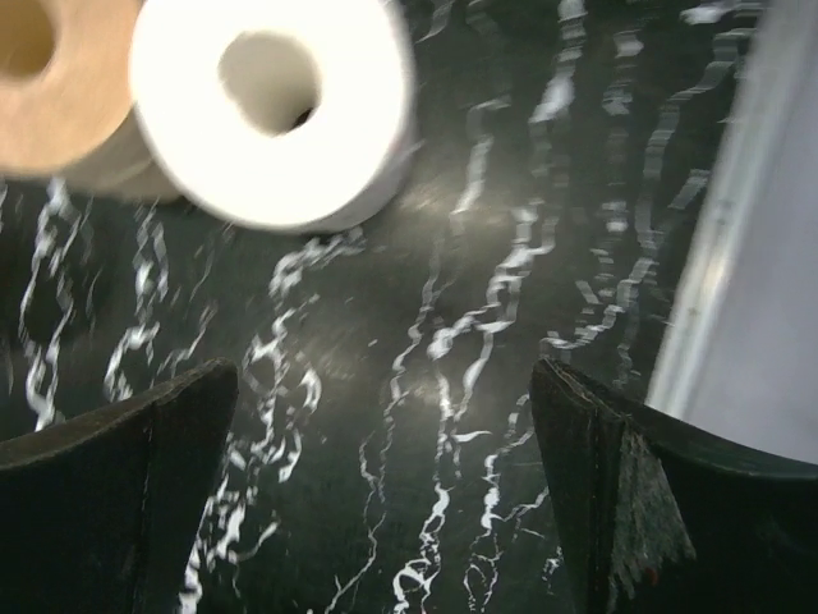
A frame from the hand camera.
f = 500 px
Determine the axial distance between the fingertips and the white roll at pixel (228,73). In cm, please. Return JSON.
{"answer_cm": 12}

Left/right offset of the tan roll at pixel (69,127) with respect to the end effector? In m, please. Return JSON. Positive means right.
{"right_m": -0.13}

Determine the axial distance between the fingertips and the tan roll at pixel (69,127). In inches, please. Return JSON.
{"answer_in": 4}

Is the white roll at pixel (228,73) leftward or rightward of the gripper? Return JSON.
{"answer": "left"}

